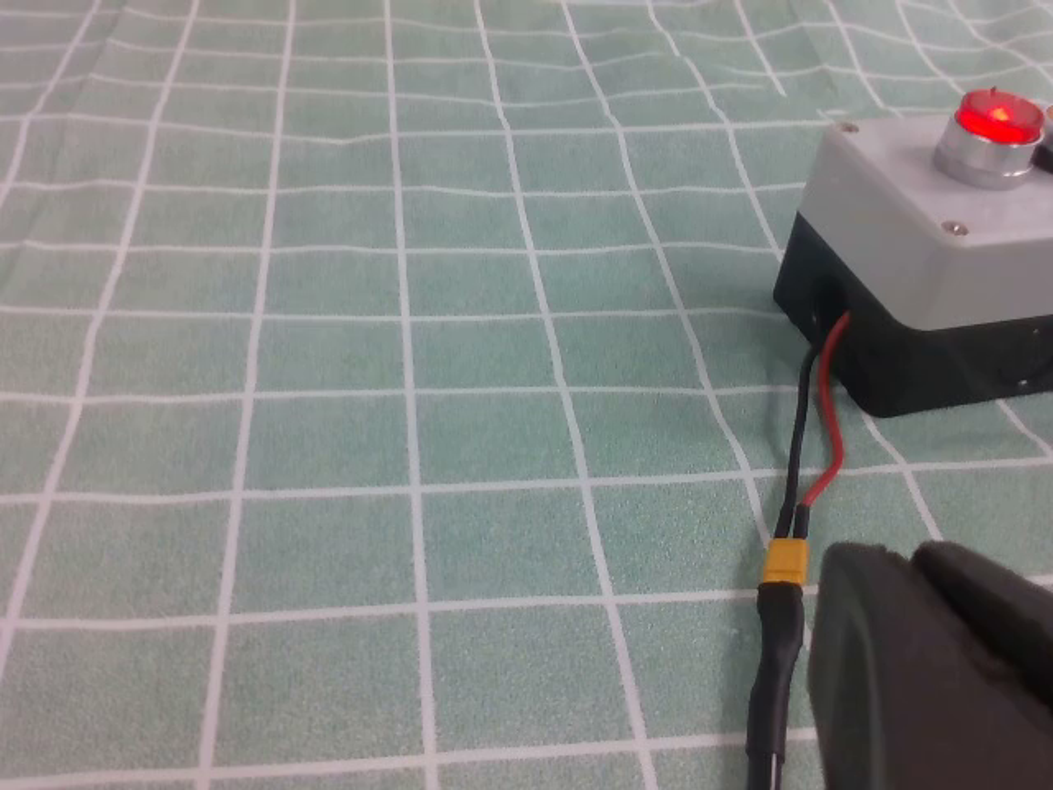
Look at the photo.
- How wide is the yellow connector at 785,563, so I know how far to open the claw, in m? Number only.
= 0.010
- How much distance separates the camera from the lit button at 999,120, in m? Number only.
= 0.288
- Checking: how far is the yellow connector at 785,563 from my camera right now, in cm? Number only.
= 26.0
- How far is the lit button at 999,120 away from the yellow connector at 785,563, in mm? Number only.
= 143
